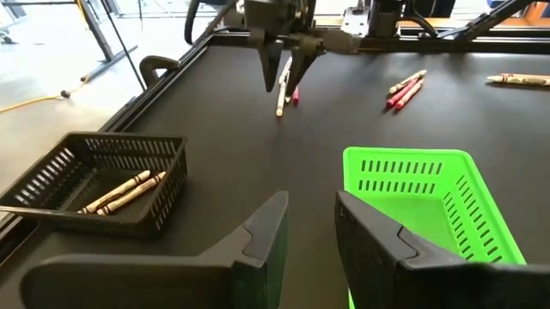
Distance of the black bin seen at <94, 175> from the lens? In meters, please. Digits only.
0.341
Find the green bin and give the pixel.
<430, 193>
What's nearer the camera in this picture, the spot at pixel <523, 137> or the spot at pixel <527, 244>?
spot at pixel <527, 244>
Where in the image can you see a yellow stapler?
no yellow stapler in this image
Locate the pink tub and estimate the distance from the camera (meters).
not in view
